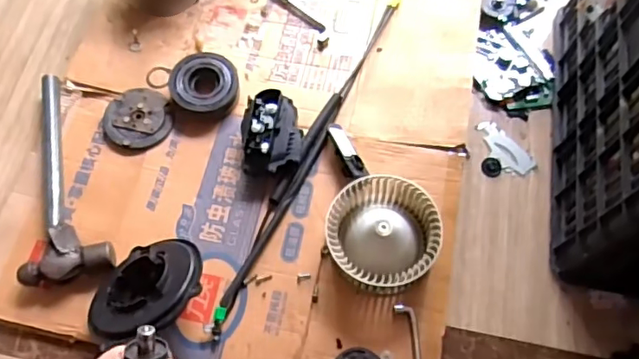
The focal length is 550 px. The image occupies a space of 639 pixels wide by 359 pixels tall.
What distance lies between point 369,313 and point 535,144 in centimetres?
36.4

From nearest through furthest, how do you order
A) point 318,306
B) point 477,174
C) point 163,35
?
point 318,306, point 477,174, point 163,35

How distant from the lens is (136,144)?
81.0 centimetres

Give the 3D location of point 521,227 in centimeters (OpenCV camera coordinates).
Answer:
(28.5, 6.7, 79.3)

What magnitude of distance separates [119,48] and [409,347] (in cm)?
63.8

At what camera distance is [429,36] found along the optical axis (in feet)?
2.90

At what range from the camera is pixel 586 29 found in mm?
807

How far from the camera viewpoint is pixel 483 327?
740 mm

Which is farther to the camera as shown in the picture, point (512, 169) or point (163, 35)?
point (163, 35)

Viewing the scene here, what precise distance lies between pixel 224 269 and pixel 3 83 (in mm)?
492

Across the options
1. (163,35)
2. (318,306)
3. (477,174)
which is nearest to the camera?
(318,306)

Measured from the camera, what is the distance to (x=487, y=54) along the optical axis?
88.9cm

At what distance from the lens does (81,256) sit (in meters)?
0.71

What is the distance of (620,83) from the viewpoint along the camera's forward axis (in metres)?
0.65

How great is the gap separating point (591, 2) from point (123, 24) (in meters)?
0.71

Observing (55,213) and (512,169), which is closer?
(55,213)

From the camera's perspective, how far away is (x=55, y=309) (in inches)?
28.23

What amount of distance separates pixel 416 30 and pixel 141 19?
0.46 m

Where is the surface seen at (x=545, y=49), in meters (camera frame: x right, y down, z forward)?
(0.360, -0.208, 0.894)

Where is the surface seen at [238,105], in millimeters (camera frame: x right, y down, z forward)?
(-125, -113, 846)

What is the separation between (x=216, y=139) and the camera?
32.47 inches

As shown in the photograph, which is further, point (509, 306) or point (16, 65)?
point (16, 65)

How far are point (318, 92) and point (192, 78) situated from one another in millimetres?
193
